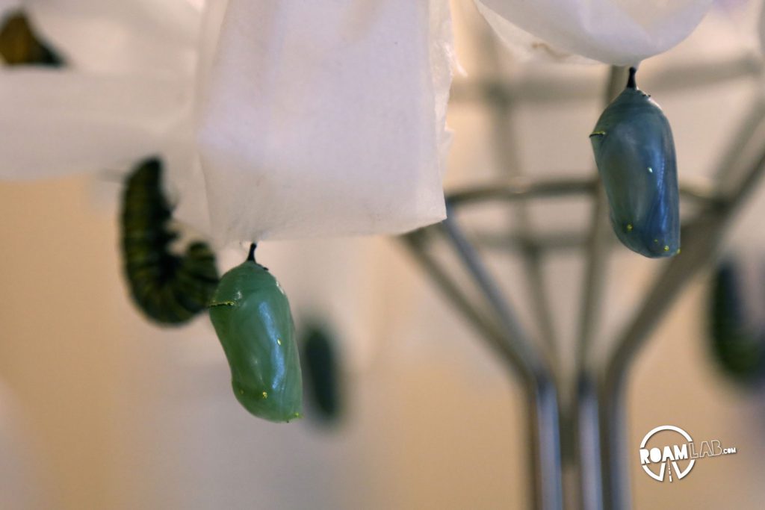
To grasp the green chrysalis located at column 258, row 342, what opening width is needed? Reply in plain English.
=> From the image, the width of the green chrysalis located at column 258, row 342 is estimated at 1.1 cm.
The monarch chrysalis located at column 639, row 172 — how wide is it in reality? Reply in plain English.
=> In reality, the monarch chrysalis located at column 639, row 172 is 1.1 cm wide.
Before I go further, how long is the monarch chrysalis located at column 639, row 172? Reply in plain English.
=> The actual length of the monarch chrysalis located at column 639, row 172 is close to 2.8 cm.
